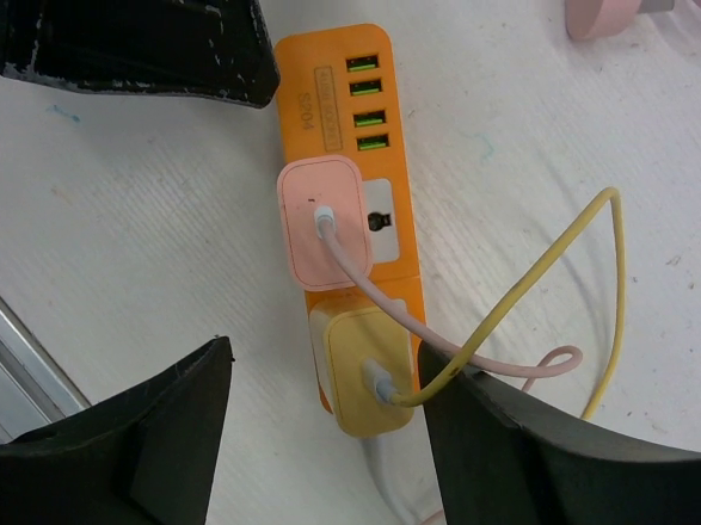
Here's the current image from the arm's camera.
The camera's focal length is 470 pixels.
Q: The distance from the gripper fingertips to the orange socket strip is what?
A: 104 millimeters
